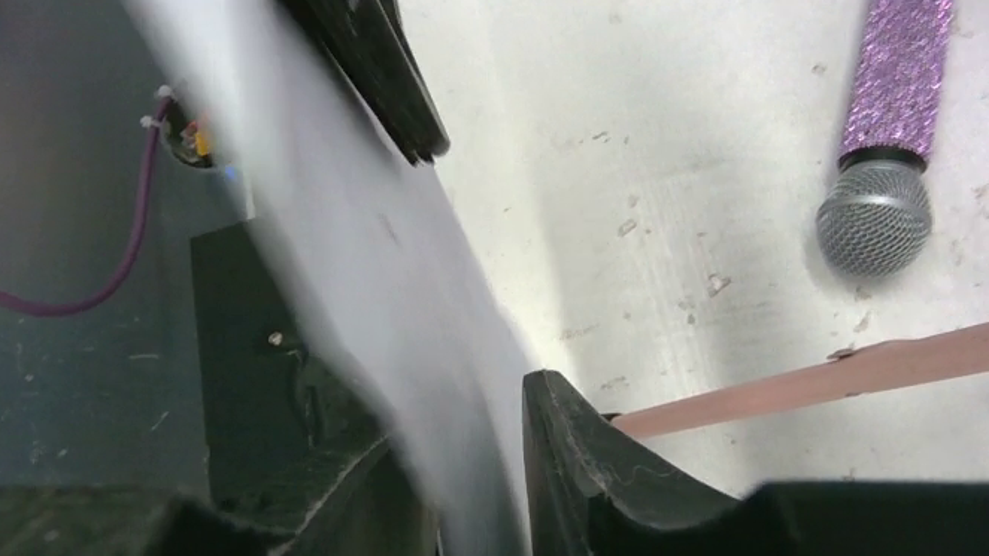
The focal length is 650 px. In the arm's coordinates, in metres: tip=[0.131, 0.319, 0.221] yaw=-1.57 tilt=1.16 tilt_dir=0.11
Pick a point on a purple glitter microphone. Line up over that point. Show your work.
Purple glitter microphone: at (874, 210)
Spot straight below the gripper: (584, 443)
Gap right in the image ~ 0.145 m
Gap up in the image ~ 0.101 m
Image right, in the arm's axes = (cos(yaw), sin(yaw)) = (cos(-1.57), sin(-1.57)) = (0.001, -1.000)
Image up, in the arm's axes = (-sin(yaw), cos(yaw)) = (1.000, 0.001)
Move = gap right * image right + gap up * image up = 0.145 * (0.001, -1.000) + 0.101 * (1.000, 0.001) = (0.101, -0.145) m
New position = tip + move = (0.131, 0.319) + (0.101, -0.145) = (0.232, 0.174) m
Distance to move = sqrt(0.101**2 + (-0.145)**2) = 0.177 m
Lined up before moving (within 0.02 m)? 0.177 >= 0.02, so no
